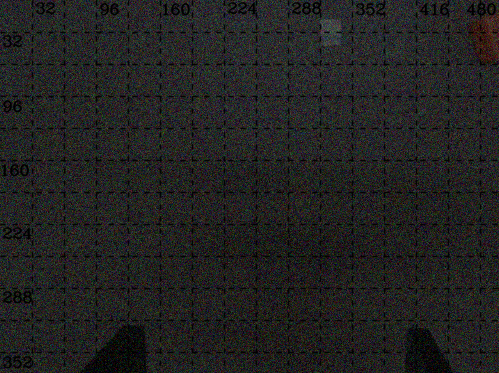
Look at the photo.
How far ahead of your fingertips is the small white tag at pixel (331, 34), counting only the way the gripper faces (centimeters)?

37.4 centimeters

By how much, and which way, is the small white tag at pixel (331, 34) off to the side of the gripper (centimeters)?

right 4.1 centimeters

